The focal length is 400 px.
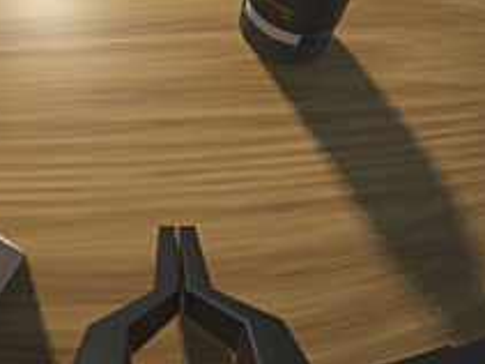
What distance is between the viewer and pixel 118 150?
0.148m

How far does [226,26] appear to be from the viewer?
0.582ft

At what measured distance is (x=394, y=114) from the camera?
0.586 ft

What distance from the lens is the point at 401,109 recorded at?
0.591 ft

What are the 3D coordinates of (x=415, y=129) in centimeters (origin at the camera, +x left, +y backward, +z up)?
(-8.1, -17.8, 2.1)

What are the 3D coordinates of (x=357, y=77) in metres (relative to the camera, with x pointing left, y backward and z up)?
(-0.055, -0.181, 0.046)

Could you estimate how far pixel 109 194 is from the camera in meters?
0.142

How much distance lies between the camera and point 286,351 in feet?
0.288

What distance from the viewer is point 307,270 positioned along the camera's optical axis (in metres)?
0.148

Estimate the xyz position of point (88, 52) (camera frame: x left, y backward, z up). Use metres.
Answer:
(0.066, -0.160, 0.056)

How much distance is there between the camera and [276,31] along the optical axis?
0.514 feet

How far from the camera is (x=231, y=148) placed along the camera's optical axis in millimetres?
158
